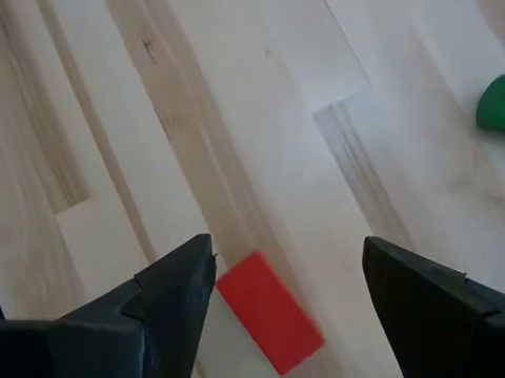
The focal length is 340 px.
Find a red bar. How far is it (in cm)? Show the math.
Location: (268, 311)
Edge pixels: (247, 329), (293, 295)
Span in pixels = sqrt((293 - 247)**2 + (329 - 295)**2) = 57 px
True span ~ 2.9 cm
Depth = focal length * true span / span in pixels = 340 * 2.9 / 57 = 17.3 cm
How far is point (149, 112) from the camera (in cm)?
22.0
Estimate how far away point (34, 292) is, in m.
0.21
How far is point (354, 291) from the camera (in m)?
0.21
